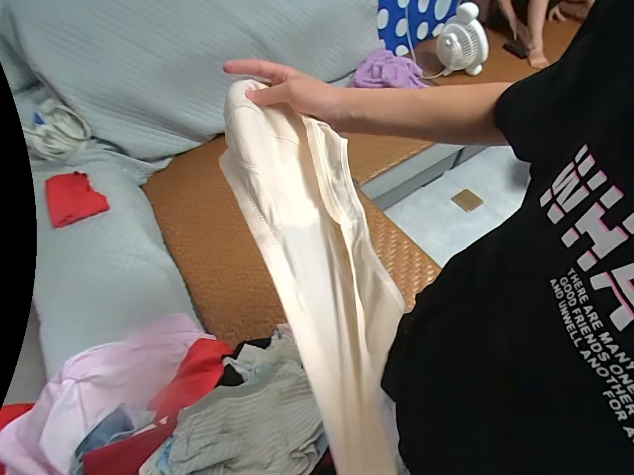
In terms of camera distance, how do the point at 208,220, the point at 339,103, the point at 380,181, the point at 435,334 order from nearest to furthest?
the point at 339,103 → the point at 435,334 → the point at 208,220 → the point at 380,181

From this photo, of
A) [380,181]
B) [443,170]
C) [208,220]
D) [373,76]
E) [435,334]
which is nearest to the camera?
[435,334]

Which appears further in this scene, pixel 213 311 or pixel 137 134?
pixel 137 134

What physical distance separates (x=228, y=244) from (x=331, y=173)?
2.604 ft

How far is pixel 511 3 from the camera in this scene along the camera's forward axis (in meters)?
1.719

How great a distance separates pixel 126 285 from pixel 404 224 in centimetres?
125.7

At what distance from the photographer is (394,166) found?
124.2cm

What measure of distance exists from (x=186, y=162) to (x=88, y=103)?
0.355 m

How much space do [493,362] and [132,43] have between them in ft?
4.316

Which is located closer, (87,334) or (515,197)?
(87,334)

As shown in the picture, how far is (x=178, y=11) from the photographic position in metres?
1.038

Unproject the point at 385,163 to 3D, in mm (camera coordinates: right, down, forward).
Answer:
(268, -292, 1237)

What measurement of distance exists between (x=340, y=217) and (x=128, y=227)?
2.698 ft

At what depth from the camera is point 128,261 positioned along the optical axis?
0.885 m

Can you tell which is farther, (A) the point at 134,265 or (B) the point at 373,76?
(B) the point at 373,76

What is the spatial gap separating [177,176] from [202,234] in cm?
31.0

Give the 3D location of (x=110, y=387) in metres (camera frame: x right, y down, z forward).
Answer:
(-0.383, 0.278, 0.583)

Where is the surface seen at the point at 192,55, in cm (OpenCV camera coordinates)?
(-44.8, -65.2, 113.1)

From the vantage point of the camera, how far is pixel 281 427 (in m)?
0.541

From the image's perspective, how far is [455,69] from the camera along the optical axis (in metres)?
1.555

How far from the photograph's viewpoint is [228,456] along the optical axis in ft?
1.630

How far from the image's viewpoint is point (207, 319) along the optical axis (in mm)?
938

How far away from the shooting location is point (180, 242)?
109.2cm
